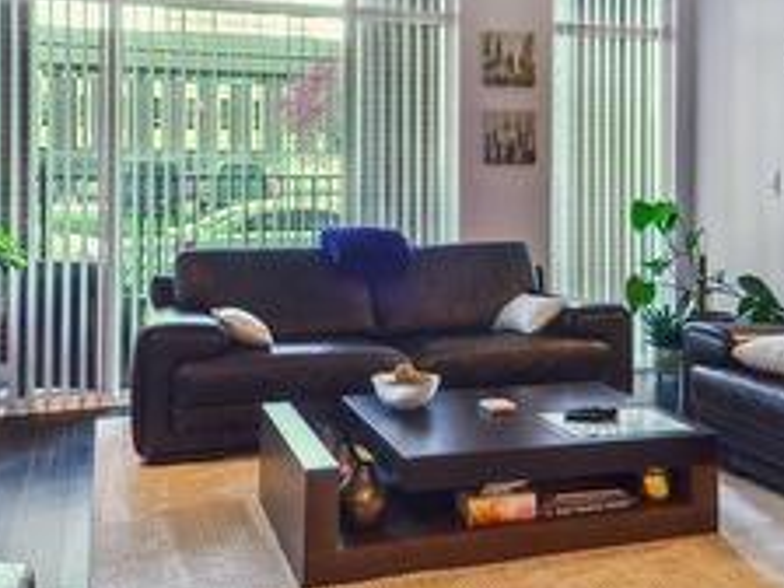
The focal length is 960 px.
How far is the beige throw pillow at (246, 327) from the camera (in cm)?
406.1
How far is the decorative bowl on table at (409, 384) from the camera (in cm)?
335.2
